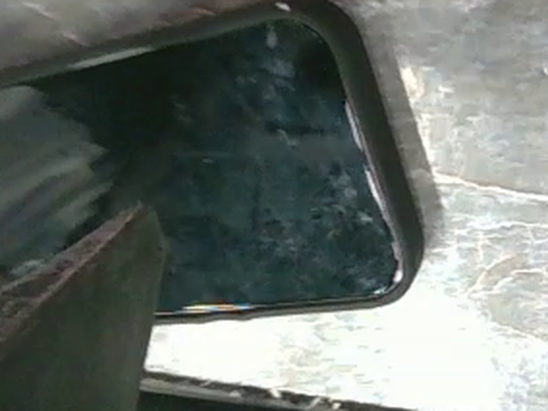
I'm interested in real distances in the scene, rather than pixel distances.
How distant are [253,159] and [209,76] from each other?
22mm

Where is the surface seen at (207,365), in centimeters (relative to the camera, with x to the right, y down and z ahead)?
(-1.8, 4.6, 25.3)

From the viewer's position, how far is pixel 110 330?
124mm

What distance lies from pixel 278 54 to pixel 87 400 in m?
0.090

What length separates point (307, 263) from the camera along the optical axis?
0.663 ft

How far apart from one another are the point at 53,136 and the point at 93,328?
11.2 centimetres

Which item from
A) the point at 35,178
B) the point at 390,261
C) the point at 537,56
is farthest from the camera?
the point at 35,178

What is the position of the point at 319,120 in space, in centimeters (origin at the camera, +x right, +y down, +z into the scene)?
(1.0, -1.9, 18.2)

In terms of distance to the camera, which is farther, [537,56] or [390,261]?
[390,261]

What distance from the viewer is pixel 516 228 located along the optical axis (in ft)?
0.611

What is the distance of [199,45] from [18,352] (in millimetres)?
107

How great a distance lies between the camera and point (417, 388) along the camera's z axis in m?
0.223

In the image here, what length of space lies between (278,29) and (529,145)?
6.0 centimetres

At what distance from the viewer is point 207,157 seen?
7.87 inches

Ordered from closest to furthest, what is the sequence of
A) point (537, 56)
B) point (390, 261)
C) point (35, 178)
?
point (537, 56), point (390, 261), point (35, 178)

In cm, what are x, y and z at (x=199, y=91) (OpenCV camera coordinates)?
(-1.6, -2.6, 19.2)

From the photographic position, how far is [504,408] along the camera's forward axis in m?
0.214

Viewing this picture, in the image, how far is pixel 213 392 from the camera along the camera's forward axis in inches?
10.24

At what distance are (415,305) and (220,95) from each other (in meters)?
0.072

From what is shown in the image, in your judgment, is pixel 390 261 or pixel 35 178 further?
pixel 35 178

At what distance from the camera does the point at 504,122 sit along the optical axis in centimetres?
17.5

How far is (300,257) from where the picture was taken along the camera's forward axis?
202mm
